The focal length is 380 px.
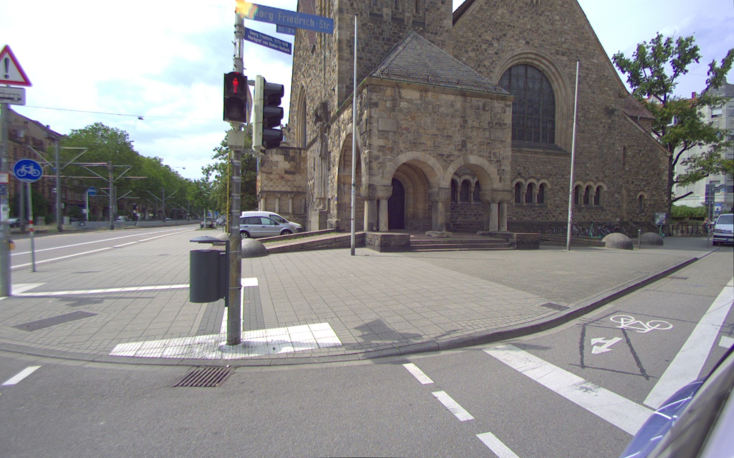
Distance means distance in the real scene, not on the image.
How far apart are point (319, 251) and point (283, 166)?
1754 cm

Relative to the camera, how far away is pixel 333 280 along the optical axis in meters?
8.49

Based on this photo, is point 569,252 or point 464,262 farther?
point 569,252

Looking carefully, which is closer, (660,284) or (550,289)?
(550,289)

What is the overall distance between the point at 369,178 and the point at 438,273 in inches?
277

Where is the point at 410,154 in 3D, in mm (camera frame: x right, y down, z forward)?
(2028, -2846, 15909)

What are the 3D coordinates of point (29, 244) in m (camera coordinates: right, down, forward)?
(-16.40, 0.97, 18.70)

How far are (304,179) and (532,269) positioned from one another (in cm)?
2267

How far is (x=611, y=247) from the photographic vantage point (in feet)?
56.0

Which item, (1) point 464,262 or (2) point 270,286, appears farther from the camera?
(1) point 464,262

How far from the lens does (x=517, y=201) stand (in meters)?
26.3

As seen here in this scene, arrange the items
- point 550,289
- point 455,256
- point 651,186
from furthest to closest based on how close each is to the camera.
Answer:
point 651,186 → point 455,256 → point 550,289

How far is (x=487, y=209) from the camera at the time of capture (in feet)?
58.8

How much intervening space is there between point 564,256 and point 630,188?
2301cm

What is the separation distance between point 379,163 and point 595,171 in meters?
20.9

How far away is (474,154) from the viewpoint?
663 inches

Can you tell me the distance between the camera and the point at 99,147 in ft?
250

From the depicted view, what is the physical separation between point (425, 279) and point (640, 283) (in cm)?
492

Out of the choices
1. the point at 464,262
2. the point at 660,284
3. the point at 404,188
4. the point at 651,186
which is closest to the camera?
the point at 660,284

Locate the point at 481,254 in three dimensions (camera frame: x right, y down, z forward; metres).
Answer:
(4.24, 1.01, 13.41)

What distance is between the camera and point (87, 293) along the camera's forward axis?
7.34m

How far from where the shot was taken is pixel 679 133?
1755 inches

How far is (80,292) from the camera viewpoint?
7.33 metres
